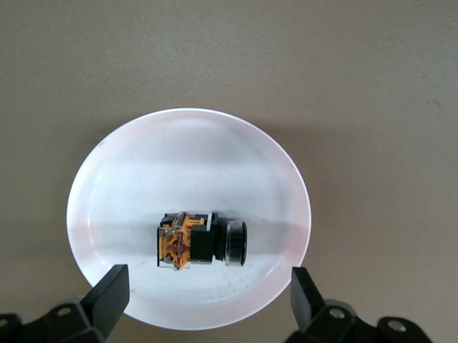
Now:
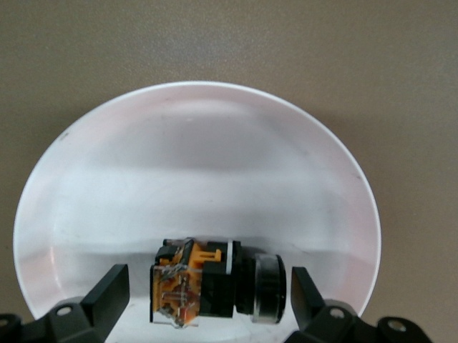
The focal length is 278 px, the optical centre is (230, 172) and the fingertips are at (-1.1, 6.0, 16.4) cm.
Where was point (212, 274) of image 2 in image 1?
[197, 231]
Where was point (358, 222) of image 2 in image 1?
[297, 199]
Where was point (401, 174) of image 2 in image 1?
[327, 164]
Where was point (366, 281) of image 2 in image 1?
[303, 241]
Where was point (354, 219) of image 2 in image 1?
[294, 196]
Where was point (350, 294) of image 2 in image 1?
[294, 250]
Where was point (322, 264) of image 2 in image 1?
[275, 229]
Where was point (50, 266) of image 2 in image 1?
[88, 233]
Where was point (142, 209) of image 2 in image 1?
[149, 192]
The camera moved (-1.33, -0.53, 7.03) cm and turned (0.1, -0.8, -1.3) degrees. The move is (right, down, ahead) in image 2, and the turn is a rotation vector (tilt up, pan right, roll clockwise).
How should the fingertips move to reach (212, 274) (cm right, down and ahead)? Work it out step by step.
Same point in image 1: (197, 231)
Lens distortion: small
Corrected for the turn = (197, 231) rotated by (-0.1, 0.8, 1.3) degrees = (200, 231)
Shift in y = 231 − 274 = -43 px
Pixels from centre = 231 − 172 = 59 px
Depth = (focal length × move down − pixels from centre × move ahead) ÷ shift = (278 × (-0.53) − 59 × 7.03) ÷ (-43) = (-147.34 − 414.77) ÷ (-43) = -562.11 ÷ (-43) = 13.1 cm
Right of the camera = (x − centre x) × depth ÷ focal length = (212 − 230) × 13.1 ÷ 278 = -0.8 cm
Down from the camera = (y − centre y) × depth ÷ focal length = (274 − 172) × 13.1 ÷ 278 = 4.8 cm
From the fingertips = (right, down, depth) − fingertips = (-0.8, 4.8, 13.1) − (-1.1, 6.0, 16.4) = (0.3, -1.2, -3.3) cm
Between the fingers? maybe
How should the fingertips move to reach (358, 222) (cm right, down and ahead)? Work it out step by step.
Same point in image 1: (297, 199)
Lens distortion: small
Corrected for the turn = (297, 199) rotated by (-0.1, 0.8, 1.3) degrees = (300, 201)
Shift in x = 300 − 358 = -58 px
Pixels from centre = 300 − 230 = 70 px
Depth = (focal length × move right − pixels from centre × move ahead) ÷ shift = (278 × (-1.33) − 70 × 7.03) ÷ (-58) = (-369.74 − 492.1) ÷ (-58) = -861.84 ÷ (-58) = 14.9 cm
Right of the camera = (x − centre x) × depth ÷ focal length = (358 − 230) × 14.9 ÷ 278 = 6.9 cm
Down from the camera = (y − centre y) × depth ÷ focal length = (222 − 172) × 14.9 ÷ 278 = 2.7 cm
From the fingertips = (right, down, depth) − fingertips = (6.9, 2.7, 14.9) − (-1.1, 6.0, 16.4) = (8.0, -3.3, -1.5) cm
Between the fingers? no
